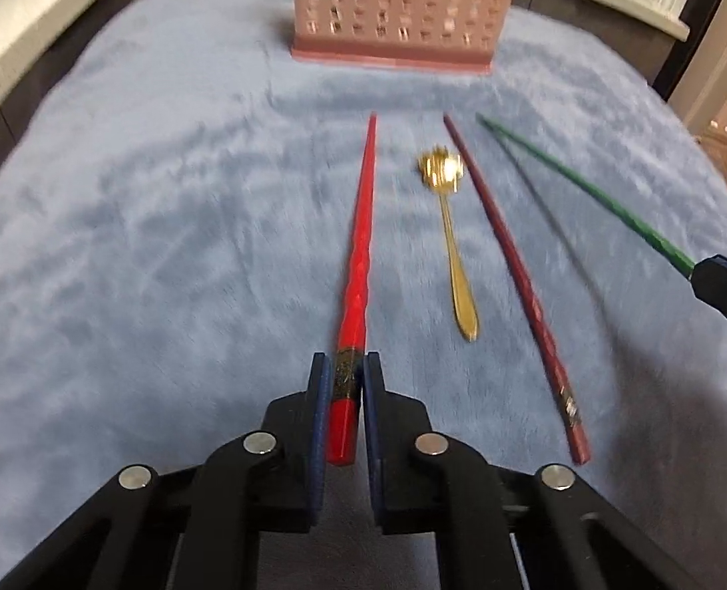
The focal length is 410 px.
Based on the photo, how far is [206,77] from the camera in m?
0.27

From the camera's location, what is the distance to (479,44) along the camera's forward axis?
11.77 inches

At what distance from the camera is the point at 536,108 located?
295 mm

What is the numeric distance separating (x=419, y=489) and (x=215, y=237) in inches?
6.56

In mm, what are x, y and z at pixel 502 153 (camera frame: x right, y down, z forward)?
(97, -96, 260)

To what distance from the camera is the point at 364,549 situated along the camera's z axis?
14.2 centimetres

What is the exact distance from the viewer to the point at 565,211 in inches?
9.50

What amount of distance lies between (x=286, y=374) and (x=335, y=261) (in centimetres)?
6.3

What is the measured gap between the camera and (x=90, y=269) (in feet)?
0.58

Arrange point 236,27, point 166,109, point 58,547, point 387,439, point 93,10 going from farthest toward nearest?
point 93,10 → point 236,27 → point 166,109 → point 387,439 → point 58,547

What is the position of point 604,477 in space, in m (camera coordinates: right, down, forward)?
(0.119, 0.093, 0.163)

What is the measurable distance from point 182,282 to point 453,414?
14.0 centimetres

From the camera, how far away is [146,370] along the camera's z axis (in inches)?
6.36

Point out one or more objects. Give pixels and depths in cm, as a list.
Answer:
- red chopstick [361,239]: 19.6 cm
- maroon chopstick [522,277]: 21.0 cm
- blue cloth [112,258]: 18.3 cm

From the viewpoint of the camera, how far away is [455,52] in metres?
0.30

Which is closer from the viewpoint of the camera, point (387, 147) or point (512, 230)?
point (512, 230)

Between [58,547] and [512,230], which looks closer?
[58,547]

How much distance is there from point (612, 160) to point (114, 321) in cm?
35.7
